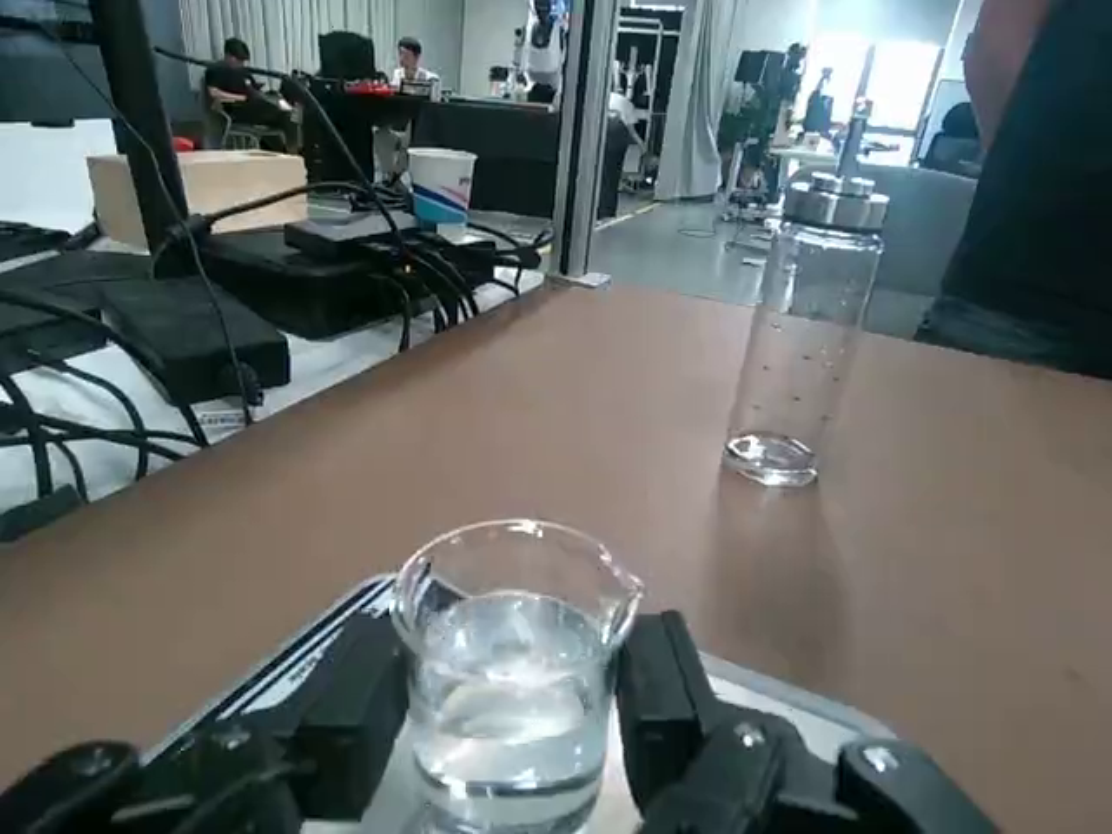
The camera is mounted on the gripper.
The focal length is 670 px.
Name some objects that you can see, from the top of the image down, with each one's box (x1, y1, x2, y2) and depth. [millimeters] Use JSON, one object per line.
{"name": "grey curtain", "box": [655, 0, 745, 200], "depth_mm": 5963}
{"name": "paper cup", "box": [408, 148, 476, 224], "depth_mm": 696}
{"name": "cardboard box", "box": [87, 149, 308, 248], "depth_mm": 804}
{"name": "clear glass bottle", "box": [725, 174, 888, 486], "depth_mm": 353}

